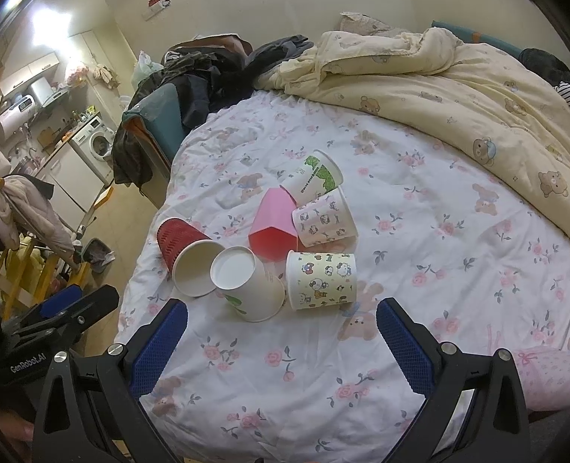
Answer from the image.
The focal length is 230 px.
1. What's the z-distance of point column 182, row 389 from the camera (cm)? Number only.
21.6
2. Find which of point column 294, row 216 and point column 101, row 181 lies farther from the camera.
point column 101, row 181
3. Out of point column 329, row 122 and point column 143, row 341, which one is the farther away?
point column 329, row 122
4. Could you work out the distance between point column 182, row 389 and point column 234, row 236 (cm)? Number only.
24.4
5. Between point column 307, row 349 and point column 234, row 236, what's closest to the camera?
point column 307, row 349
6. How far off is point column 307, row 349 from point column 101, row 181 (cm)? Number only.
297.1
7. For the log: distance between point column 294, row 216 and point column 329, row 122 (cm)? Number only.
35.0
